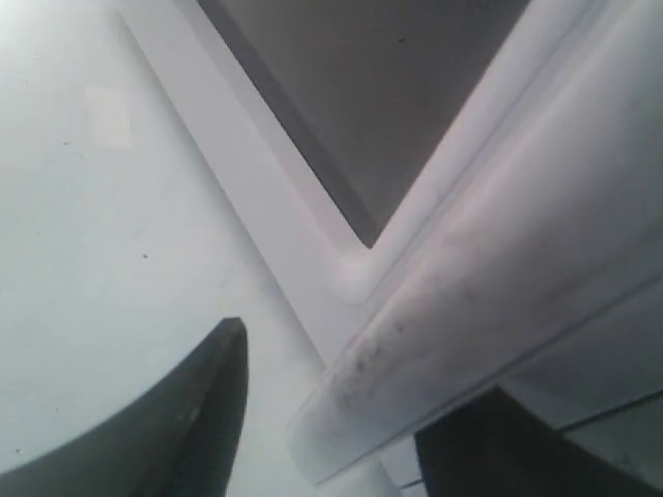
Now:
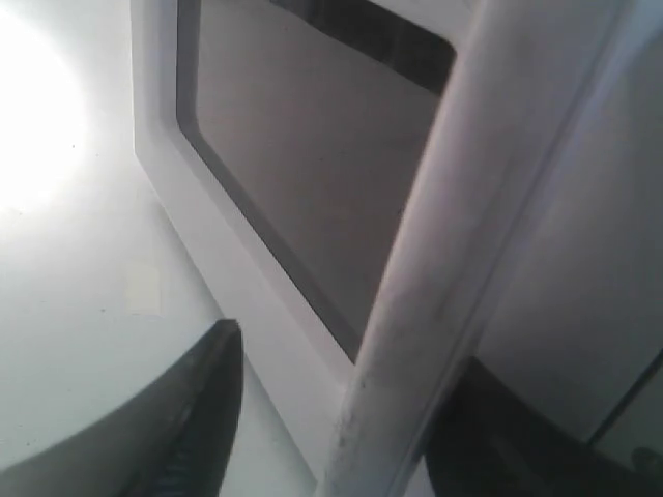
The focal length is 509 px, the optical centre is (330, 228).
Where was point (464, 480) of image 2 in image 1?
on the gripper
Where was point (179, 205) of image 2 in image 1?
[148, 31]
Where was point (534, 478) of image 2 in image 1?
on the gripper
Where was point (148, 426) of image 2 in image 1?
on the gripper
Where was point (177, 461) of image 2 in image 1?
on the gripper
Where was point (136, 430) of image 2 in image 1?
on the gripper
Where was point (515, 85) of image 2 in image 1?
out of view
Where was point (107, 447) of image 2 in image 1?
on the gripper
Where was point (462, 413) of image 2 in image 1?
on the gripper
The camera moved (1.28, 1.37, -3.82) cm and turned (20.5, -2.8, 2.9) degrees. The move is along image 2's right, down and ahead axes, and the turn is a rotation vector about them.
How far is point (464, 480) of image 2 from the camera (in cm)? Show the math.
Match in image 1: it moves with the camera, so can't triangulate
Depth ≈ 6.5 cm
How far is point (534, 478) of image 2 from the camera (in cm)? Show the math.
Match in image 1: it moves with the camera, so can't triangulate
Depth ≈ 6.4 cm
